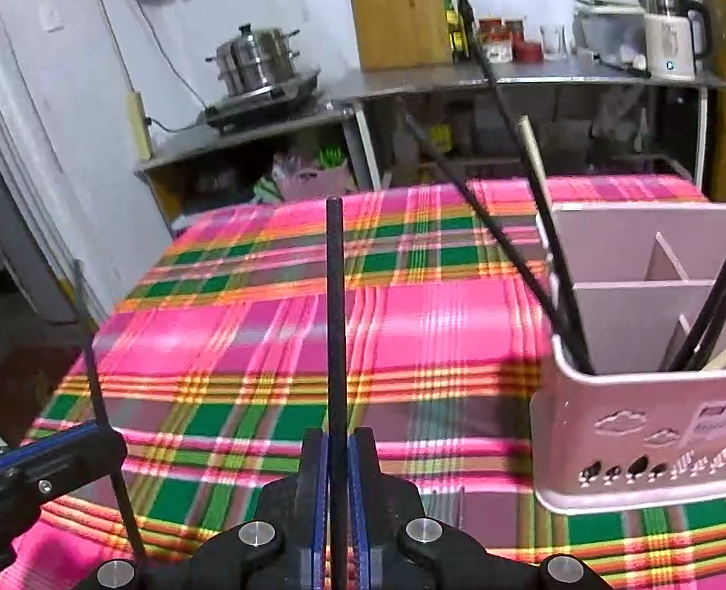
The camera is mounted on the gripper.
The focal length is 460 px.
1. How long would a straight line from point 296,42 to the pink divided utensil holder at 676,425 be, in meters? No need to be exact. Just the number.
1.69
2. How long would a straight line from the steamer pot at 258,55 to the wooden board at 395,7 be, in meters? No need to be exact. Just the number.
0.49
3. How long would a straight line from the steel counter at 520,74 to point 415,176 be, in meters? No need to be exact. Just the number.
0.59
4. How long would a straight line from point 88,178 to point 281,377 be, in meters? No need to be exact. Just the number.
1.16
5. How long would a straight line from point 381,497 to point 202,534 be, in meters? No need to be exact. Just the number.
0.23
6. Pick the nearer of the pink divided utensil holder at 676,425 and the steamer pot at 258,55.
pink divided utensil holder
